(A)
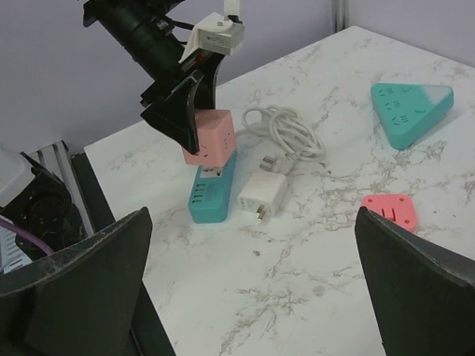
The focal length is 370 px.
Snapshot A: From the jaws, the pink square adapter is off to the right as seen in the photo.
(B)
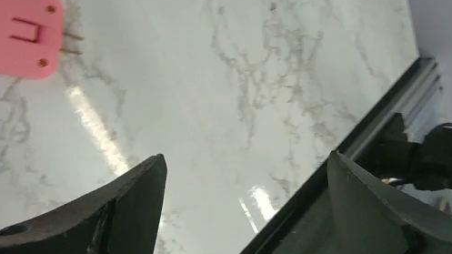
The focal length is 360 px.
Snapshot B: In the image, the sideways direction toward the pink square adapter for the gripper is left.
